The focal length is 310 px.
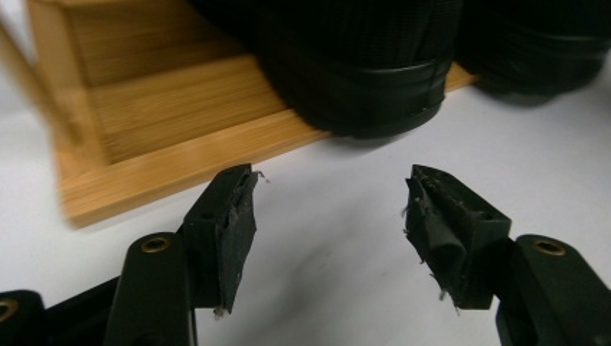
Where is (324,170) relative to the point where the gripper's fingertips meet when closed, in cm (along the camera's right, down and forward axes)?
(0.1, -0.9, 5.3)

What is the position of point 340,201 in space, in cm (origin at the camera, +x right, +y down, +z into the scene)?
(1.8, 1.4, 15.7)

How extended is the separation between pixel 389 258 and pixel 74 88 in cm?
18.4

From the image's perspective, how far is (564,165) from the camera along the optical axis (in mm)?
192

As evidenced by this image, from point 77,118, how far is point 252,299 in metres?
0.12

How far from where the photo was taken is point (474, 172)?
0.588 feet

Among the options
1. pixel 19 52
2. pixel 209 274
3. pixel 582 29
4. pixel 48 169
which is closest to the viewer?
pixel 209 274

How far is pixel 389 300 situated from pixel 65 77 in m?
0.20

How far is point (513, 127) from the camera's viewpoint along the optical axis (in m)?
0.21

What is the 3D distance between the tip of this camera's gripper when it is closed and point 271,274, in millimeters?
46

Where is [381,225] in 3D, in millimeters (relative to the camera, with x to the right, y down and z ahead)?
(37, 25, 152)

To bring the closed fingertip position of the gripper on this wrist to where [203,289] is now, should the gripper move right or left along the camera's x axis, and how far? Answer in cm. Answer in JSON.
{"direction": "left", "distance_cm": 3.3}

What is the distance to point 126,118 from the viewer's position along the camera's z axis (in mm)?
163

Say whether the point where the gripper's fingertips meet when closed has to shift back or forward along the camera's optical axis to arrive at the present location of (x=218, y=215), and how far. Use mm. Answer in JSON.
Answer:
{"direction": "back", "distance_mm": 43}

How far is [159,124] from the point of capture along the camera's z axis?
0.539ft

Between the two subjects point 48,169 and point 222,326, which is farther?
point 48,169

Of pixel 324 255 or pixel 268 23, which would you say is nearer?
pixel 324 255

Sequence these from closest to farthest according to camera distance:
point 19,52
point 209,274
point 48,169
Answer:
point 209,274
point 19,52
point 48,169

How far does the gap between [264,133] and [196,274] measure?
10.3 cm

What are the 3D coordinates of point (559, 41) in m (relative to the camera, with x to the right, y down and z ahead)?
(0.147, -0.076, 0.179)

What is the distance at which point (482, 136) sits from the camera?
0.648 ft

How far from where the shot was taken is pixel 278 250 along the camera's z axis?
13.8 centimetres

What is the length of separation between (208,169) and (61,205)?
0.06m

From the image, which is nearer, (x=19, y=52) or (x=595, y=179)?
(x=19, y=52)

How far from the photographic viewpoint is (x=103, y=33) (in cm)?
20.2

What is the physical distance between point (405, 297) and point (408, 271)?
1.2cm

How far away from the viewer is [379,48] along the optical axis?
0.425ft
